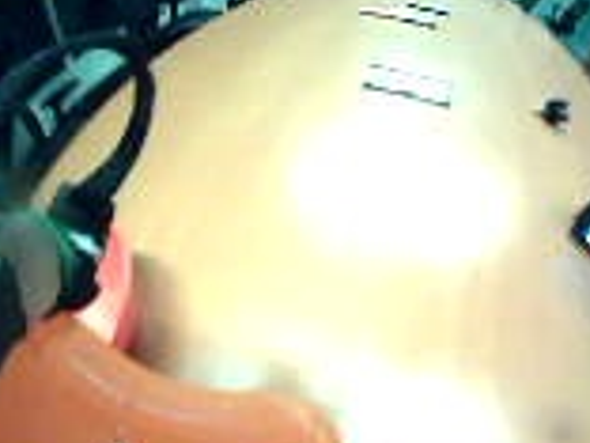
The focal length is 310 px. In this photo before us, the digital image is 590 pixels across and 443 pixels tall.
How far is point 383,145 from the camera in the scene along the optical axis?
40.5 centimetres

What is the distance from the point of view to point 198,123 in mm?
465

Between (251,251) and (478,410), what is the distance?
0.262m

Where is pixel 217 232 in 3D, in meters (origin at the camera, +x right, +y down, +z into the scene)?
(-0.082, 0.010, 0.325)

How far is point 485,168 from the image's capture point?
1.304 ft

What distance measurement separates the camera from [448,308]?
260 millimetres

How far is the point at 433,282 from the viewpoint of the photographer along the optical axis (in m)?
0.276

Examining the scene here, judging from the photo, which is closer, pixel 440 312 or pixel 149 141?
pixel 440 312

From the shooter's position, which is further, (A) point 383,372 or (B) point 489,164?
(B) point 489,164

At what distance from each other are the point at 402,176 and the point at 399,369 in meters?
0.235

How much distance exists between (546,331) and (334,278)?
0.242 m

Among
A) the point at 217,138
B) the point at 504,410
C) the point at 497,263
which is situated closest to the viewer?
the point at 504,410

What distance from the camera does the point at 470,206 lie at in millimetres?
347

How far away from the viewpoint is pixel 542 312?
0.841ft

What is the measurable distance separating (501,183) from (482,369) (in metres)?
0.278

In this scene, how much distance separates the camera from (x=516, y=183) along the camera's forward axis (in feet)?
1.257

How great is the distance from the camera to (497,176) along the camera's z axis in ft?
1.277

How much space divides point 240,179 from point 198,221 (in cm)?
7.2

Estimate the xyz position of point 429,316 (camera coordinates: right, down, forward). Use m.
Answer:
(0.122, 0.084, 0.255)

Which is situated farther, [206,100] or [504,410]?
[206,100]

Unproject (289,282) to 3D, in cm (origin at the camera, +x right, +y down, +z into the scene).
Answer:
(-0.6, 5.5, 28.2)

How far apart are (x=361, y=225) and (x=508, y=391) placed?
224mm

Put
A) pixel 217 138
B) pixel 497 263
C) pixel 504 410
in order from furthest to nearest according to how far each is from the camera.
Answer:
1. pixel 217 138
2. pixel 497 263
3. pixel 504 410
